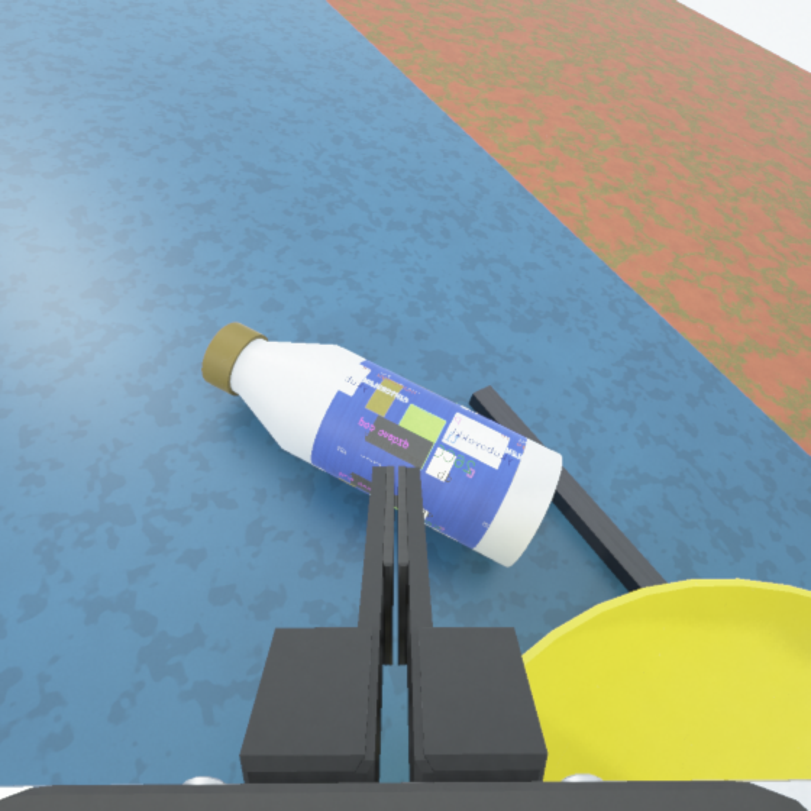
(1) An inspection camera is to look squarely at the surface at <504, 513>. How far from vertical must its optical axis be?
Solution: 46 degrees.
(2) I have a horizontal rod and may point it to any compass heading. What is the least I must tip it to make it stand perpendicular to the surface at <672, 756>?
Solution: 44 degrees.
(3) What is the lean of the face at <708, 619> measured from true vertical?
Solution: 21 degrees.
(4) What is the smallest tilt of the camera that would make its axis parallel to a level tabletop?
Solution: 53 degrees.
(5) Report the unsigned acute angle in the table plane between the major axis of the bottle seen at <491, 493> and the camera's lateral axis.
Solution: 26 degrees.
